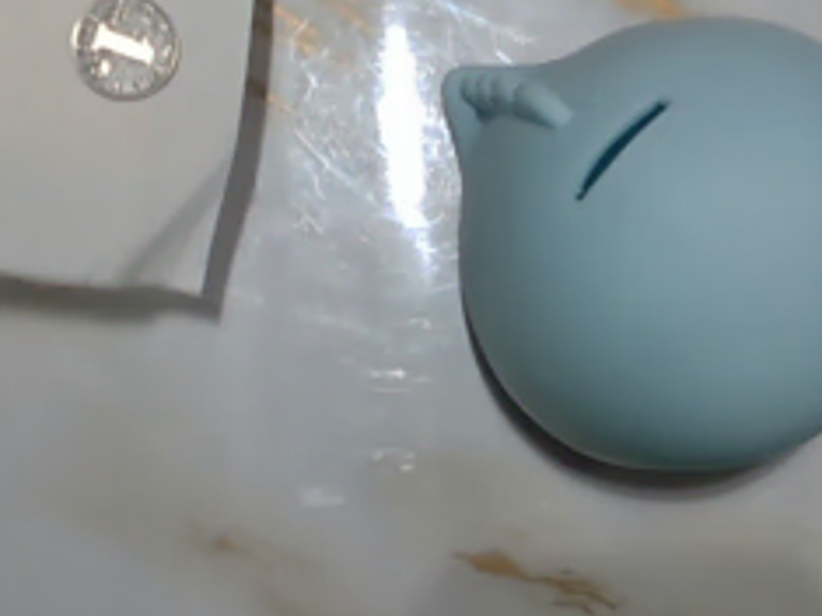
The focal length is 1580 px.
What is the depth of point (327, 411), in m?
0.427
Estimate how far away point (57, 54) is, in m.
0.375
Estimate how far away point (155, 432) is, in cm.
42.7
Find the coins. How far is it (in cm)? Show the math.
Location: (127, 47)
Endpoints: (71, 47), (180, 47)
Size in the image = 180 - 71 = 109 px
Actual size ≈ 2.5 cm
Depth = focal length · actual size / size in the image = 1580 · 2.5 / 109 = 36.2 cm
